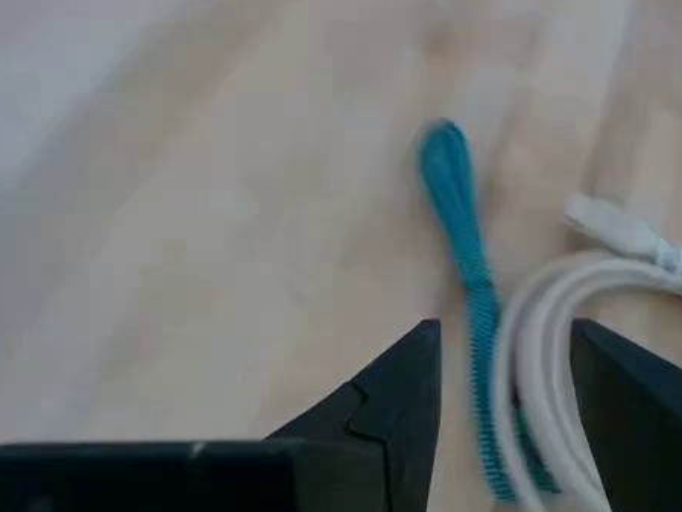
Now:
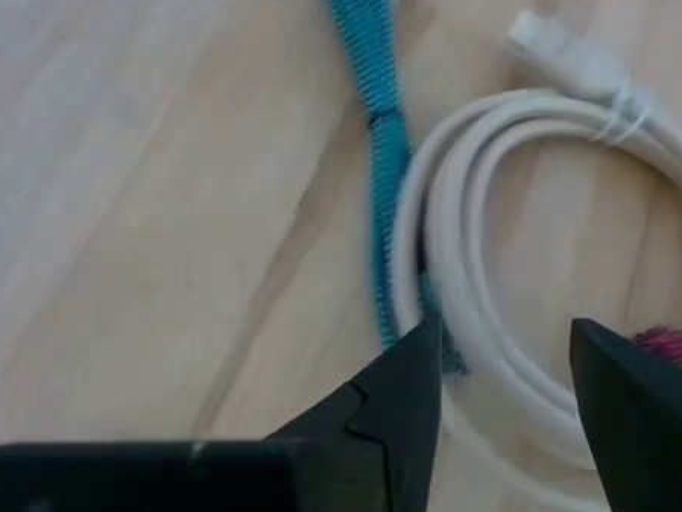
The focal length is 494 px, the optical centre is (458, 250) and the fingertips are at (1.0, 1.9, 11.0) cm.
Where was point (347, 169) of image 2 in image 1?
[450, 332]
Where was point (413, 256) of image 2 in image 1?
[509, 394]
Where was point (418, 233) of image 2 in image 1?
[511, 376]
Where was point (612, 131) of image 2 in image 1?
[661, 281]
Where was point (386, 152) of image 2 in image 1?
[479, 315]
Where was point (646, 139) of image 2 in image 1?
out of view
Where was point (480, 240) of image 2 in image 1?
[561, 373]
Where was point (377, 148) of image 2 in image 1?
[472, 312]
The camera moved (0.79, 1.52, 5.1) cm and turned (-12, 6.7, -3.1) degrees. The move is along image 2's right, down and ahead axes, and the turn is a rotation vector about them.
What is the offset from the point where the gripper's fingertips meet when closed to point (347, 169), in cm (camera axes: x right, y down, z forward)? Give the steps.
Same point in image 1: (450, 332)
Lens distortion: small
Without the rotation = (450, 332) rotated by (12, -6.7, 3.1) degrees = (390, 226)
Disparity in y = 226 − 169 = 57 px
Pixels from centre = 226 − 250 = -24 px
Depth = (focal length × move down − pixels from centre × move ahead) / disparity = (494 × 1.52 − (-24) × 5.1) / 57 = (750.88 − (-122.4)) / 57 = 873.28 / 57 = 15.3 cm
Right of the camera = (x − centre x) × depth / focal length = (347 − 458) × 15.3 / 494 = -3.4 cm
Down from the camera = (y − centre y) × depth / focal length = (169 − 250) × 15.3 / 494 = -2.5 cm
From the fingertips = (right, down, depth) − fingertips = (-3.4, -2.5, 15.3) − (1.0, 1.9, 11.0) = (-4.4, -4.4, 4.3) cm
Between the fingers? no
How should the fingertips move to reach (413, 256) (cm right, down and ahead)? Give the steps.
Same point in image 1: (509, 394)
Lens distortion: small
Without the rotation = (509, 394) rotated by (12, -6.7, 3.1) degrees = (445, 287)
Disparity in x = 445 − 413 = 32 px
Pixels from centre = 445 − 458 = -13 px
Depth = (focal length × move right − pixels from centre × move ahead) / disparity = (494 × 0.79 − (-13) × 5.1) / 32 = (390.26 − (-66.3)) / 32 = 456.56 / 32 = 14.3 cm
Right of the camera = (x − centre x) × depth / focal length = (413 − 458) × 14.3 / 494 = -1.3 cm
Down from the camera = (y − centre y) × depth / focal length = (256 − 250) × 14.3 / 494 = 0.2 cm
From the fingertips = (right, down, depth) − fingertips = (-1.3, 0.2, 14.3) − (1.0, 1.9, 11.0) = (-2.3, -1.7, 3.3) cm
Between the fingers? no
